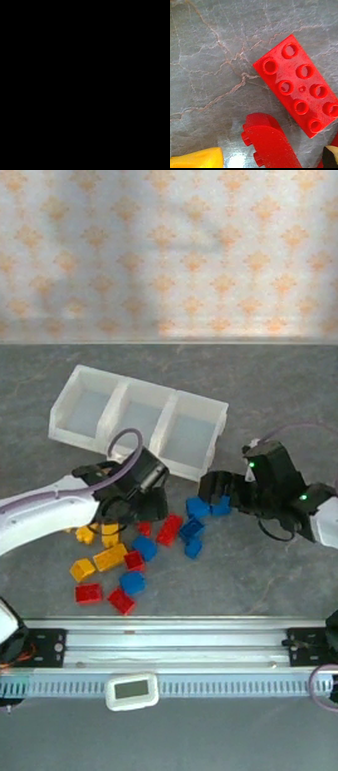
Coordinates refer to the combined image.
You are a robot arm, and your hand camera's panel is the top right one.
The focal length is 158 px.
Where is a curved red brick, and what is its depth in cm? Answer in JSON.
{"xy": [276, 158], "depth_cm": 9.2}
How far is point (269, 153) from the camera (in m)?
0.09
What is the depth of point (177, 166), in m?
0.07
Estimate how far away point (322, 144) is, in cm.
13.0
